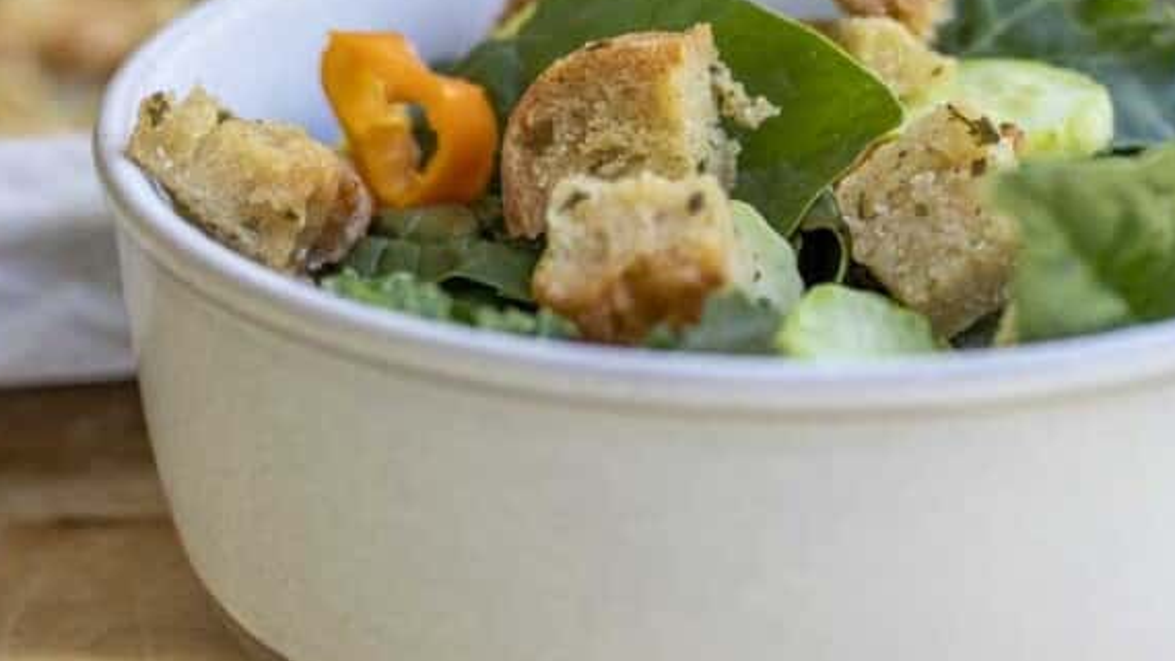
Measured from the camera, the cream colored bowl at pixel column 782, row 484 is 38.6 cm away.
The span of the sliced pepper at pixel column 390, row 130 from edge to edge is 1.7 cm.
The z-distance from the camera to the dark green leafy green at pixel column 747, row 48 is 45.4 cm.
